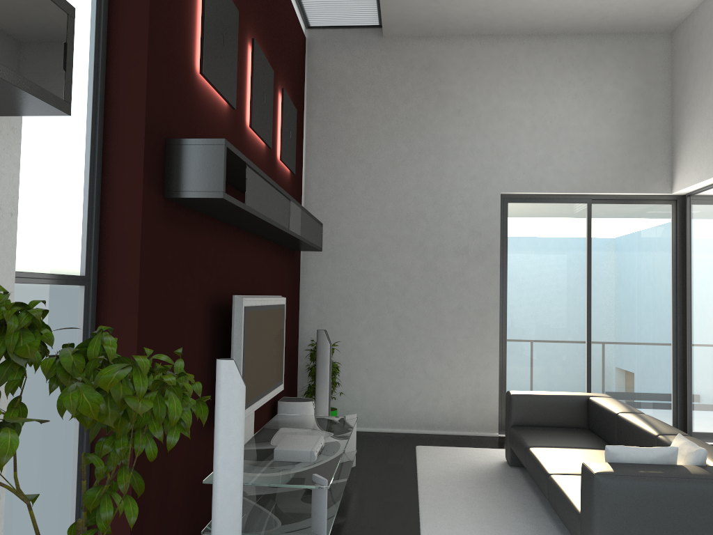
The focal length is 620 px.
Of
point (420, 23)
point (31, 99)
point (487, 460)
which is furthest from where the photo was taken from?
point (420, 23)

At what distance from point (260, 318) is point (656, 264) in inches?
187

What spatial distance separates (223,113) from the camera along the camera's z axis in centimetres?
407

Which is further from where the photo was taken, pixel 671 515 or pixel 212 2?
pixel 212 2

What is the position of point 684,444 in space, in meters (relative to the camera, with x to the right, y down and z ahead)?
(1.80, 0.97, 3.40)

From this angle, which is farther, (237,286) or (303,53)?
(303,53)

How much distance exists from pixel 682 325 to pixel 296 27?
5307 mm

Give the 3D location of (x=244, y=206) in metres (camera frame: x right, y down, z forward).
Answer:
(-0.63, -0.34, 3.47)

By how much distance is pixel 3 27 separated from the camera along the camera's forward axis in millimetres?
1401

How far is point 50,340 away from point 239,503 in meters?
2.16

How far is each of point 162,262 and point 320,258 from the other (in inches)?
157

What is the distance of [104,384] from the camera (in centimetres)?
98

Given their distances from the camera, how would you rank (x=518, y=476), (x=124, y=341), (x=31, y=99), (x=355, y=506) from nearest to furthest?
1. (x=31, y=99)
2. (x=124, y=341)
3. (x=355, y=506)
4. (x=518, y=476)

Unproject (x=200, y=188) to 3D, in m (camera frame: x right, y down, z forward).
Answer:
(-0.78, -0.40, 3.09)

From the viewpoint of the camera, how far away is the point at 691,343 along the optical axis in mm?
6618

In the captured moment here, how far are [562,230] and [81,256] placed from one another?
5.52 meters

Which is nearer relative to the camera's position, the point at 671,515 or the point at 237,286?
the point at 671,515

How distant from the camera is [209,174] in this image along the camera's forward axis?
10.1 ft

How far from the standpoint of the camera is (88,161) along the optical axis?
278cm

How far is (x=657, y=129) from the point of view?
6.82 meters

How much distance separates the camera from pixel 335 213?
707cm

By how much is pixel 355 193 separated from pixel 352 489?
342 centimetres

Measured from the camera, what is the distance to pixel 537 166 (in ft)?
22.7
